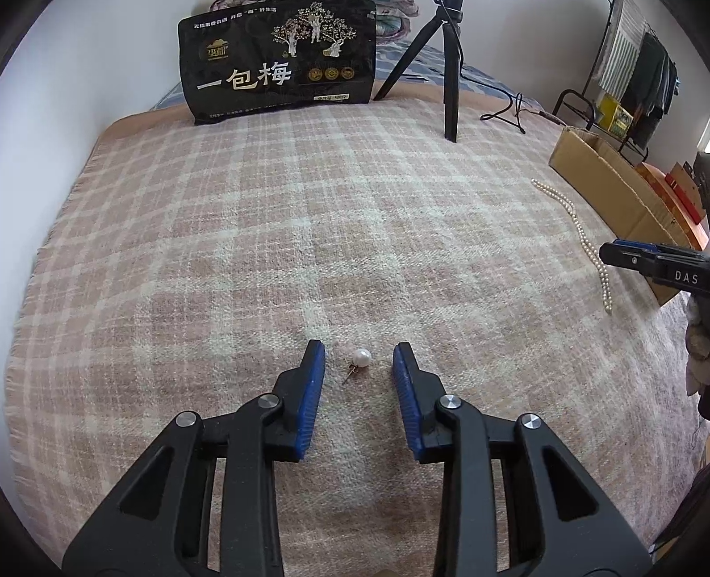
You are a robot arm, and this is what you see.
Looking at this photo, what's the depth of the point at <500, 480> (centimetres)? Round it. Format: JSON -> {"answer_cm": 10}
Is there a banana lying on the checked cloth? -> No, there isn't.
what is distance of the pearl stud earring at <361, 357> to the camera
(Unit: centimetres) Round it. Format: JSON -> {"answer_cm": 13}
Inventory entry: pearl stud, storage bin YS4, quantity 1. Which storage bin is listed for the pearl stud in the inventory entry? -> The pearl stud is listed in storage bin YS4.
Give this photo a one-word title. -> Pearl
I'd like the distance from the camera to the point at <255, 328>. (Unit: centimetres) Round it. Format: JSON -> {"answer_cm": 13}
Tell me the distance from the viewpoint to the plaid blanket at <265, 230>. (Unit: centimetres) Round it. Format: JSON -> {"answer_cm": 17}
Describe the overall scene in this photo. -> A dark gripper with blue-lined jaws is open around a small pearl stud on a pale checked cloth. A string of white beads and a cardboard box are on the right, while a black printed package and the legs of a black stand are at the back. Clothes hang in the upper right background.
